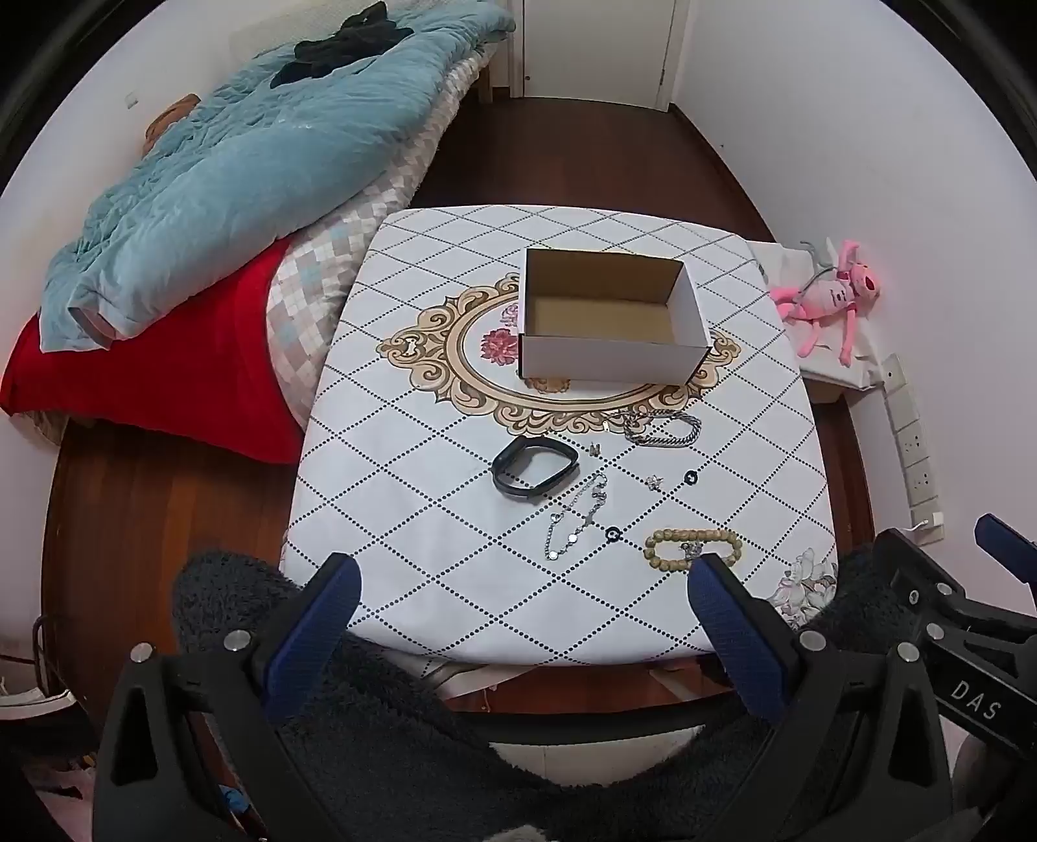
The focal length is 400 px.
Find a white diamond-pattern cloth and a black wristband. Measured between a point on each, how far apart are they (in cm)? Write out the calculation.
White diamond-pattern cloth: pixel (422, 393), depth ≈ 38.6 cm
Black wristband: pixel (509, 454), depth ≈ 35.2 cm
Gap in the image plane ≈ 10.6 cm
Depth gap = 38.6 - 35.2 = 3.4 cm
Total distance = sqrt(gap in the image plane^2 + depth gap^2) = sqrt(10.6^2 + 3.4^2) = 11.1 cm
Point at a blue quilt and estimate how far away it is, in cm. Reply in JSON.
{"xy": [260, 159], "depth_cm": 34.9}
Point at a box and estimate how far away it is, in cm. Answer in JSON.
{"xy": [617, 317], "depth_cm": 42.4}
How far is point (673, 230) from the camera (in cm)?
49.7
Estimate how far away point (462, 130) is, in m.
1.441
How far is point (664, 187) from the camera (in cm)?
126.5
